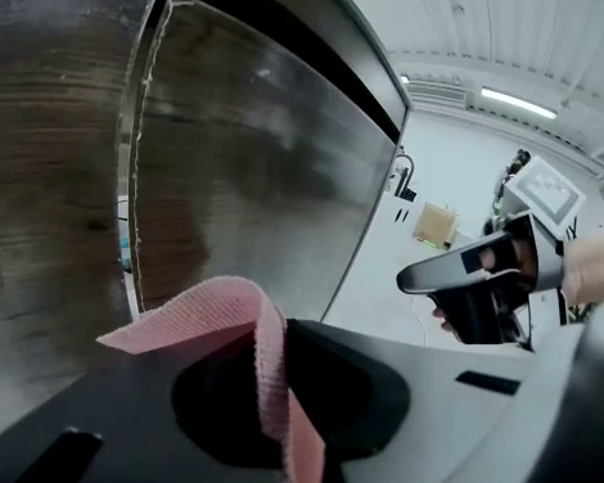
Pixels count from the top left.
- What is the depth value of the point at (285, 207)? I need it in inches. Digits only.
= 7
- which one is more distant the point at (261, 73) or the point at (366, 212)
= point at (366, 212)
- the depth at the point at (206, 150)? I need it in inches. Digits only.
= 4
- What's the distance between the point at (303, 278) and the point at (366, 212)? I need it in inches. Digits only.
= 7
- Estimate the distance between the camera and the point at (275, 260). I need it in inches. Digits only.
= 8
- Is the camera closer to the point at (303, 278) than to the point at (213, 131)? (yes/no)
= No
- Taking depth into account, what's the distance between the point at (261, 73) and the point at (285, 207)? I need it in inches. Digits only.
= 5
